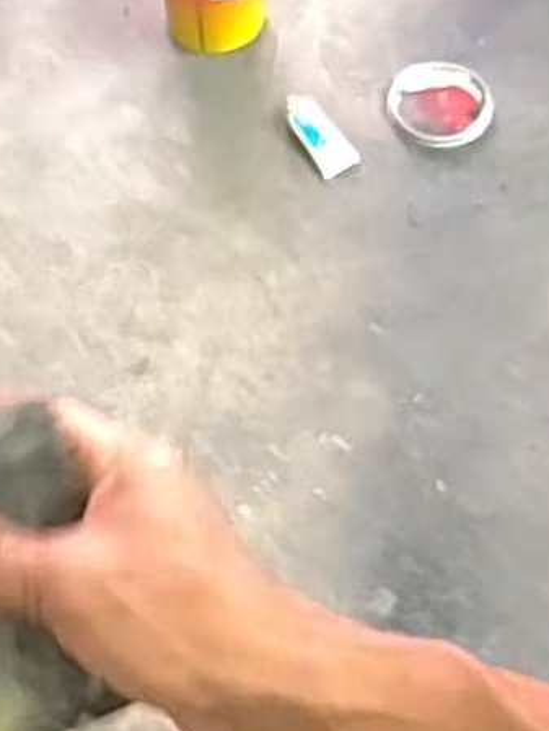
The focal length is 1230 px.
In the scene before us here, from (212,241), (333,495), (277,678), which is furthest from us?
(212,241)

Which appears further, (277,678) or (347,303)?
(347,303)

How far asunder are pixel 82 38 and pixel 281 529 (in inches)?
33.62

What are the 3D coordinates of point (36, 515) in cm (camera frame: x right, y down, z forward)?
(-8.0, 5.0, 41.5)

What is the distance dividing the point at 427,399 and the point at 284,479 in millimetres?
213

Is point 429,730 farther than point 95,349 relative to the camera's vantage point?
No

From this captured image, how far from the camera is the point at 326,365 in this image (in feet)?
5.321

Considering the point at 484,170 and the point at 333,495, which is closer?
the point at 333,495

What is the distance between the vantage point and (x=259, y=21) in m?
1.865

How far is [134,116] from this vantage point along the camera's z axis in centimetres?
181.0

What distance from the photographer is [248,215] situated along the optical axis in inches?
68.22

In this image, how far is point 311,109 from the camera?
179.4 cm

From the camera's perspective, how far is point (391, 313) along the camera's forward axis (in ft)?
5.412

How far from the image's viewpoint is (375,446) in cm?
155.5

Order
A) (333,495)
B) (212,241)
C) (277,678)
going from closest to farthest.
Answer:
(277,678)
(333,495)
(212,241)

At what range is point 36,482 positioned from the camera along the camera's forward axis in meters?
0.414

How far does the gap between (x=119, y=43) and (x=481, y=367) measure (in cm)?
76.4

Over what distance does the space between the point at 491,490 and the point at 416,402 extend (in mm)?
149

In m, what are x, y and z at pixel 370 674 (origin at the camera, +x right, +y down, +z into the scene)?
(0.029, 0.093, 0.377)

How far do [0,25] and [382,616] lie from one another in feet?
3.513

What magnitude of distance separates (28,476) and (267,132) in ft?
4.704

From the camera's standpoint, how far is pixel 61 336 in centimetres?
163.5

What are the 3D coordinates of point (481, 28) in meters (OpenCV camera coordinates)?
(0.316, -0.516, 1.878)
